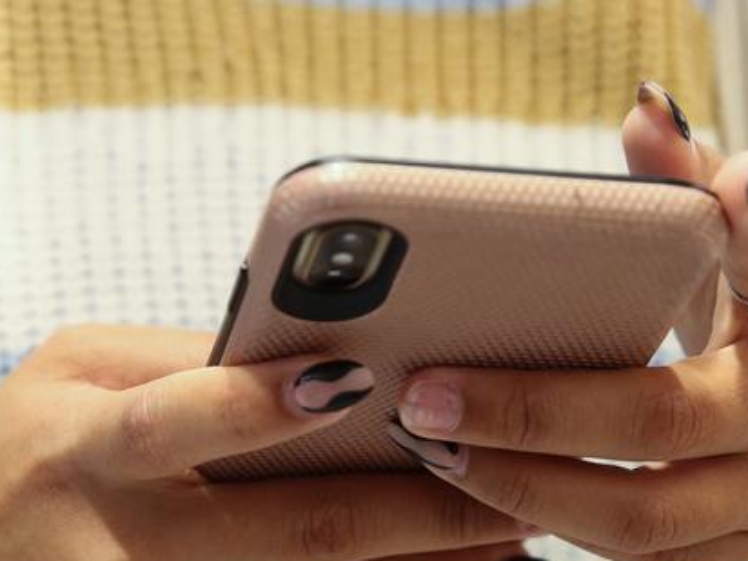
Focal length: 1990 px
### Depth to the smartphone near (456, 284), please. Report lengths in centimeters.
32.7 cm, roughly.

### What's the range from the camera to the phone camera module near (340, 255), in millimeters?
It's roughly 316 mm from the lens.

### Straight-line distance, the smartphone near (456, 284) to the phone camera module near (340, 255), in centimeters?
Approximately 2.2 cm.

